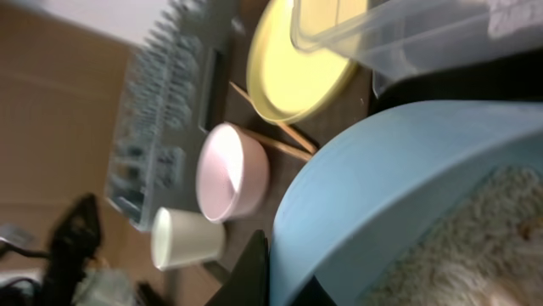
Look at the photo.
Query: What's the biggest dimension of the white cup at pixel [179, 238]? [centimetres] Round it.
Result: Around 10 centimetres, longest side.
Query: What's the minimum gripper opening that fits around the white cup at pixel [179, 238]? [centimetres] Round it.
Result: roughly 7 centimetres
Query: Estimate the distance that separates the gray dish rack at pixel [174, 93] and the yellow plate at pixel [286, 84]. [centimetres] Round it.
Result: That's roughly 20 centimetres.
